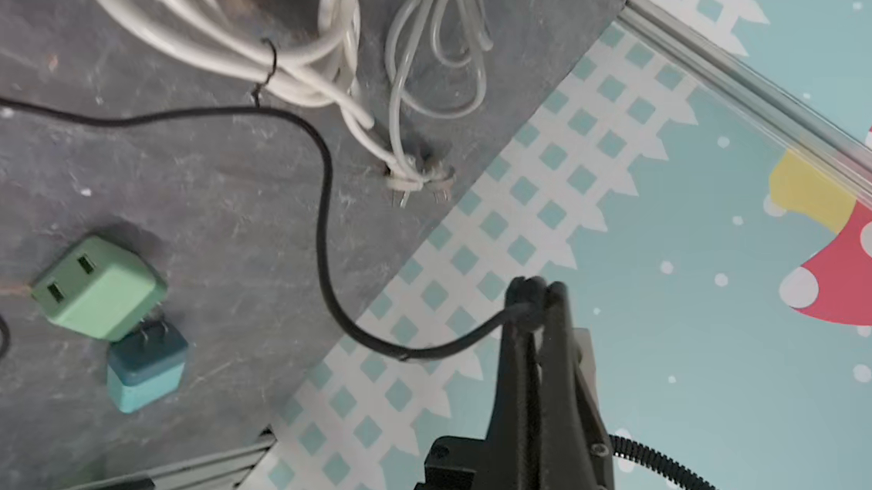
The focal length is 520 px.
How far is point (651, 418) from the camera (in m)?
0.62
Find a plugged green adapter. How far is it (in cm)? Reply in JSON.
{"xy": [99, 289], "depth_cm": 25.7}
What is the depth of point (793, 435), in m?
0.59
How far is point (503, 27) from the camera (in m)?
0.46
